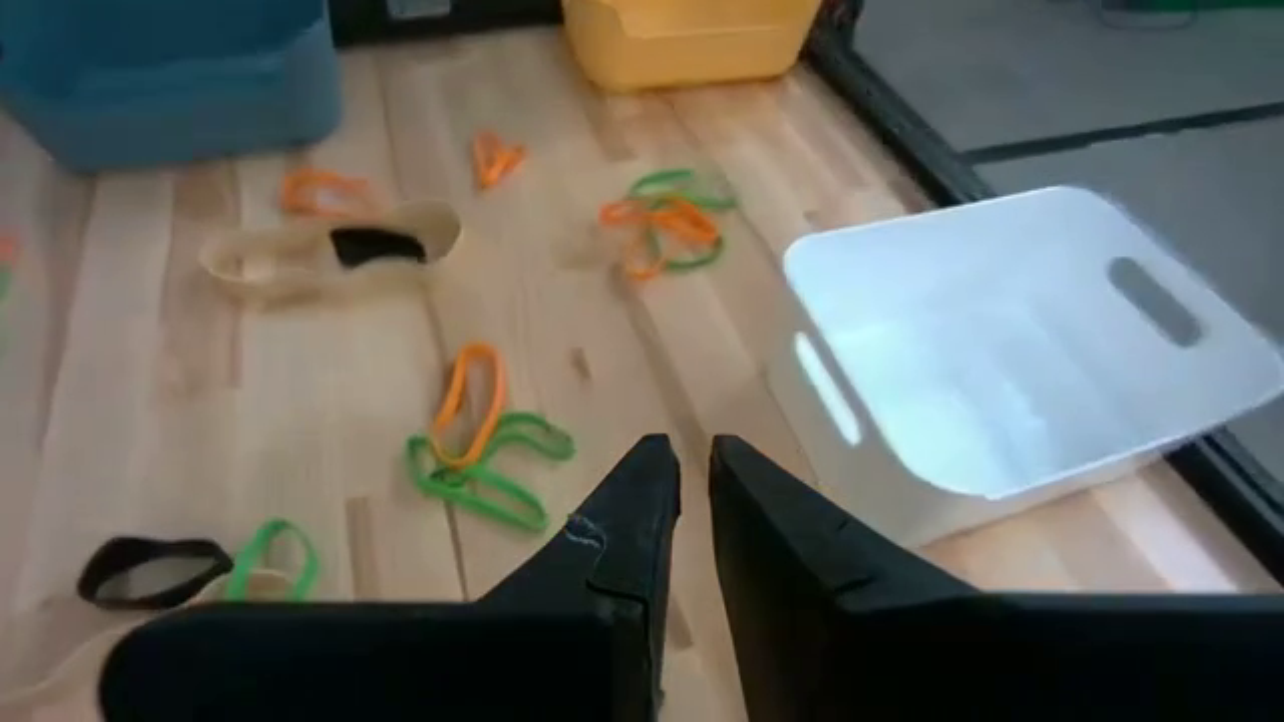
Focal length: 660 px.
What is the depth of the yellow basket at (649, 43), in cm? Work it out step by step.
Physical span ≈ 18.1 cm
Edge pixels: (572, 45), (801, 45)
Span in pixels = 801 − 572 = 229 px
Distance from the camera = focal length × physical span / span in pixels = 660 × 18.1 / 229 = 52.2 cm
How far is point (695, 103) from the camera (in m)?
0.52
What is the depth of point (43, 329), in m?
0.35
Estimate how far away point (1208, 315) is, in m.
0.30
